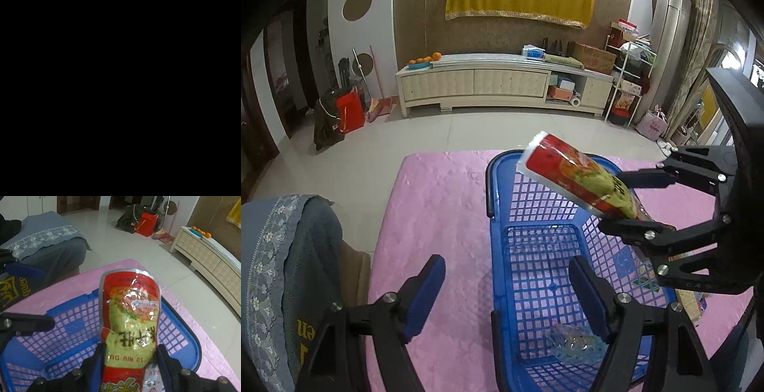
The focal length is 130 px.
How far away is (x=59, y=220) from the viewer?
2.446ft

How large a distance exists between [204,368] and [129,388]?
296 millimetres

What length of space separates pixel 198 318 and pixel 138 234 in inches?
54.05

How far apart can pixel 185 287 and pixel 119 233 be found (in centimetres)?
111.5

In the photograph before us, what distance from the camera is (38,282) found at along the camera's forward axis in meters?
0.550

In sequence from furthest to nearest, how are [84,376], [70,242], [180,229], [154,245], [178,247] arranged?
[154,245]
[178,247]
[180,229]
[70,242]
[84,376]

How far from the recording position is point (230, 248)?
1.125 metres

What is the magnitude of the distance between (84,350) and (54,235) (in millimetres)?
597

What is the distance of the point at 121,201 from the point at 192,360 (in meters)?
4.019

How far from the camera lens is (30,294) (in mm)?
554

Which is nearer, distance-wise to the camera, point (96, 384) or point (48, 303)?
point (96, 384)

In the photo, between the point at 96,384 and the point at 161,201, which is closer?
the point at 96,384

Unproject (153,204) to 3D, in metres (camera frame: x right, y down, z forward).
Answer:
(0.462, -1.394, 1.636)

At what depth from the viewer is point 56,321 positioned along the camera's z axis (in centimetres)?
17.8

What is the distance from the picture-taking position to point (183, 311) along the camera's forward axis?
0.367 meters

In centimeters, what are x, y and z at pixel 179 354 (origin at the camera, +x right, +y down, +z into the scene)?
(9.7, 9.8, 18.5)

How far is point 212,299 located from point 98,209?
8.877ft

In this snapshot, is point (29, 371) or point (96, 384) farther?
point (29, 371)

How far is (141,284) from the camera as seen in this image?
133 mm

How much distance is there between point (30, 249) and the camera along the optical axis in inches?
19.07

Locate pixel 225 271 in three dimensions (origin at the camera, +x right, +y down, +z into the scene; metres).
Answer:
(1.068, -0.277, 1.031)

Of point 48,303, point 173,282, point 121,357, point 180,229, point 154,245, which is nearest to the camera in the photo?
point 121,357

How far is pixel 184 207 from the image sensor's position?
4.531 ft
